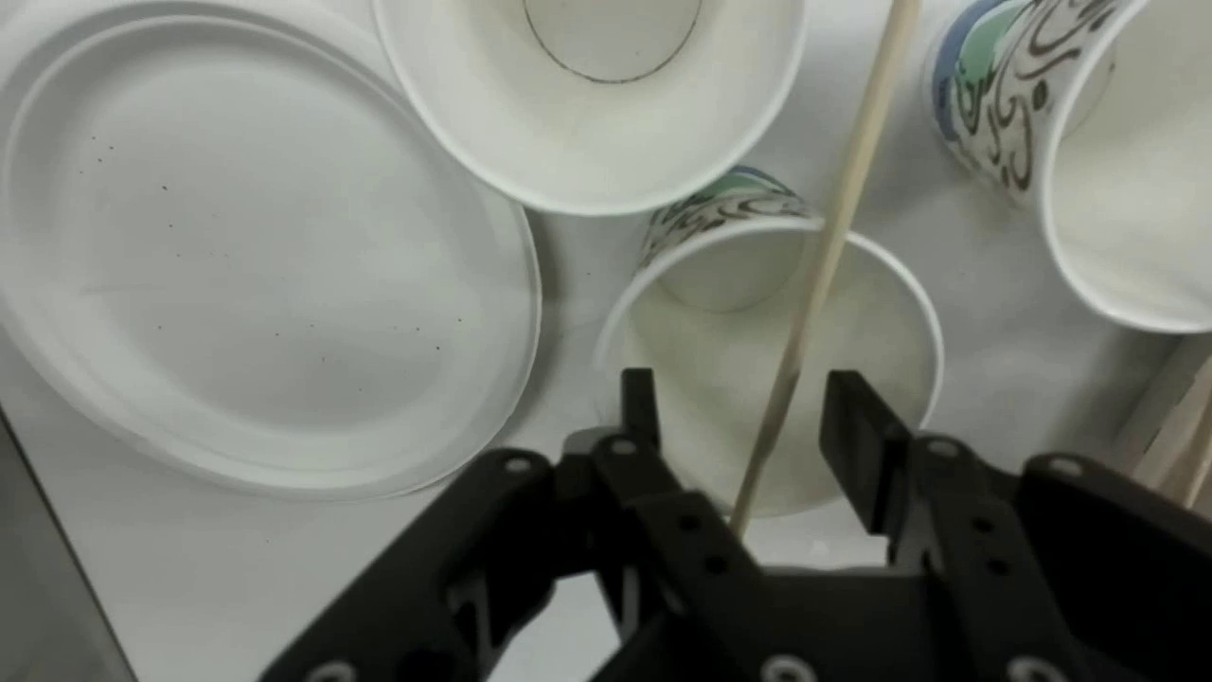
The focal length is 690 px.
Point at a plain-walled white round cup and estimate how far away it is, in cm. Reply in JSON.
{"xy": [588, 142], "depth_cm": 19.4}
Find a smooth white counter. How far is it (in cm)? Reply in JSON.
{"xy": [219, 588], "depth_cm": 39.1}
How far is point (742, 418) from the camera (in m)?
0.23
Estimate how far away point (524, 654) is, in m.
0.41
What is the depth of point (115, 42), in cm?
24.1
